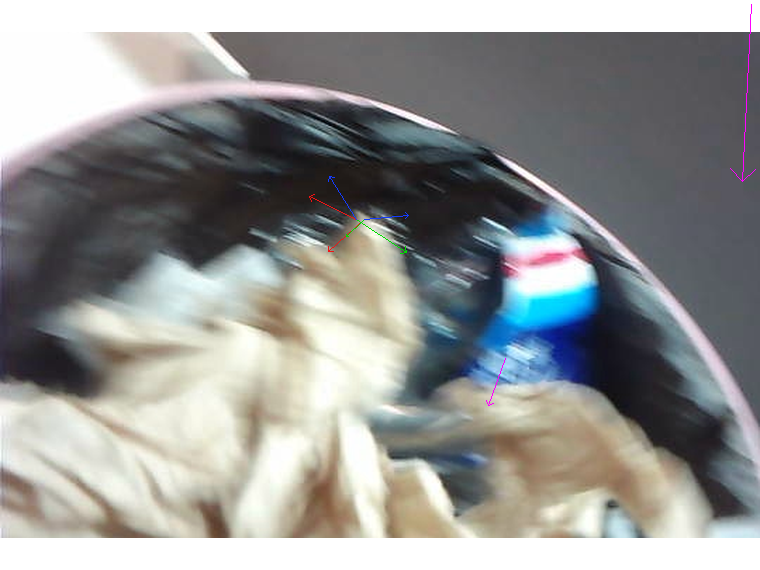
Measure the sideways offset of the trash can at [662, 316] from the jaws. Probably 83mm right.
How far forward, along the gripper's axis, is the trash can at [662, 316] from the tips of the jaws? Around 135mm forward.
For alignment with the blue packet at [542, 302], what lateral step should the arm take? Roughly 35mm right for the blue packet at [542, 302].
